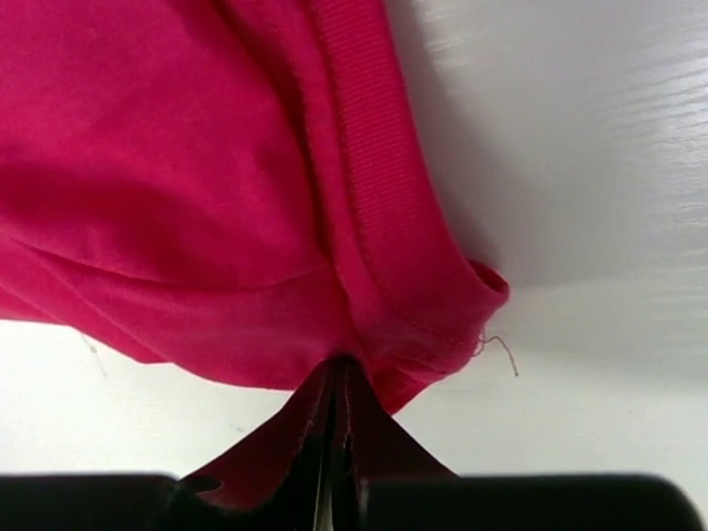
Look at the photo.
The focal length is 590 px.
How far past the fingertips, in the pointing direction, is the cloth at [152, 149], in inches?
1.2 in
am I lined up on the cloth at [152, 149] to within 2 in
Nope
